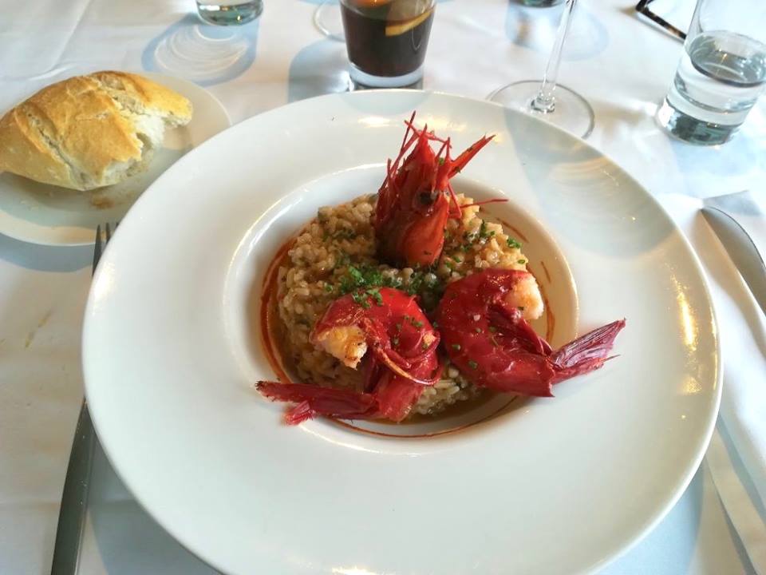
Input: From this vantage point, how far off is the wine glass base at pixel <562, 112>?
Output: 0.55 m
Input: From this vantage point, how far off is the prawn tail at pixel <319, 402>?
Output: 0.36 m
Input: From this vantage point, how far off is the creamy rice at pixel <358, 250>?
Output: 0.42 m
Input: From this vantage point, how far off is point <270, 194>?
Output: 0.43 m
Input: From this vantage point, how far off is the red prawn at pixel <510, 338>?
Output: 0.38 m
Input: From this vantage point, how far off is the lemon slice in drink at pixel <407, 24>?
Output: 0.51 m
